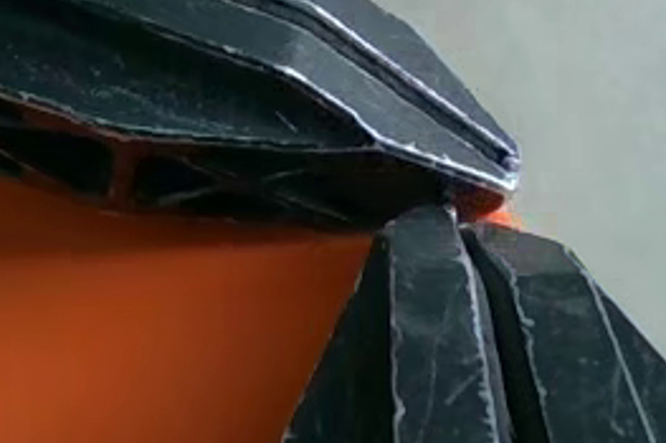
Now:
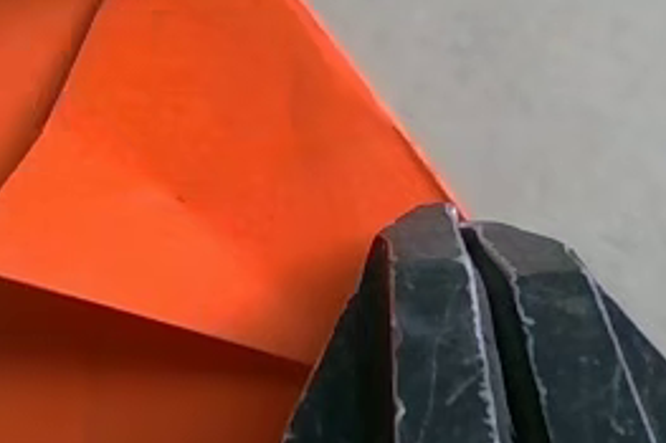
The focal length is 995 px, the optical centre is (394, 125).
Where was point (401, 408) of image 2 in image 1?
on the gripper
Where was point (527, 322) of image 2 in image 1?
on the gripper
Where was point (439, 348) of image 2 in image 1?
on the gripper
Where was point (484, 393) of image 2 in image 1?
on the gripper
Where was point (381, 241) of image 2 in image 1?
on the gripper
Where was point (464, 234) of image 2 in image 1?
on the gripper
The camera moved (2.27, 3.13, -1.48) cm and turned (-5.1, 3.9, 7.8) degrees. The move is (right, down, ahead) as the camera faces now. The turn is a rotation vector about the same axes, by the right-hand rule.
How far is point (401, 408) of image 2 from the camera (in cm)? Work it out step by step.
Match in image 1: it moves with the camera, so can't triangulate
Estimated depth ≈ 6.5 cm
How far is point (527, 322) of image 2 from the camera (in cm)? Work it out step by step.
Match in image 1: it moves with the camera, so can't triangulate
Estimated depth ≈ 7.2 cm
